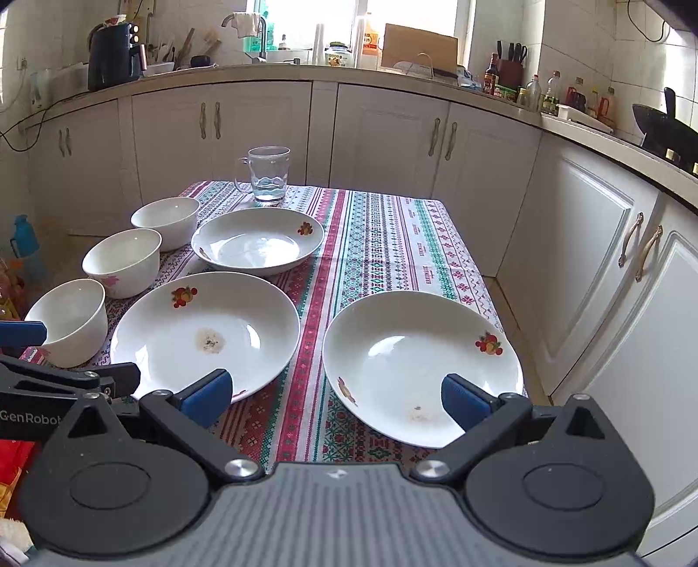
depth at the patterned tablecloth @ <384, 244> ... 49.2 cm.
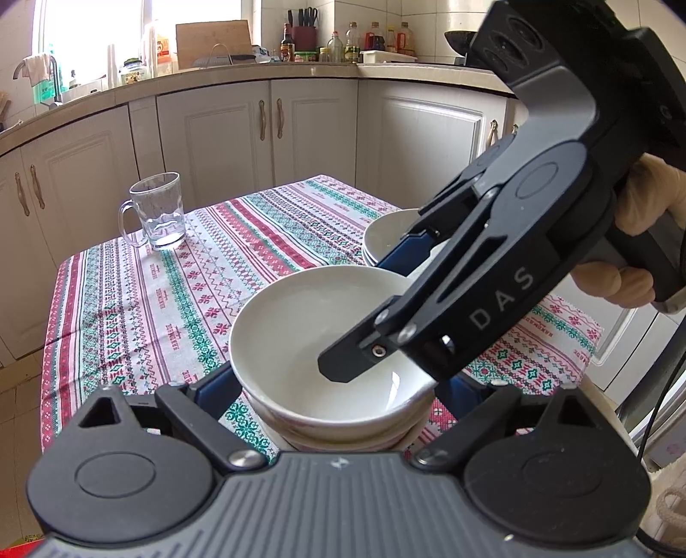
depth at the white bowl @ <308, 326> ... 19.2 cm.
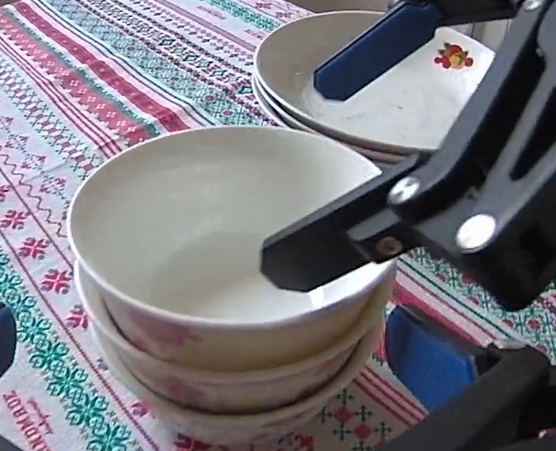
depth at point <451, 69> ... 41.6 cm.
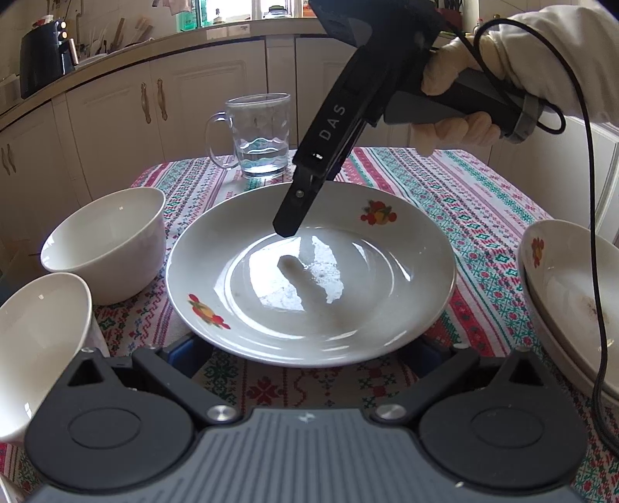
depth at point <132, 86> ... 67.8 cm.
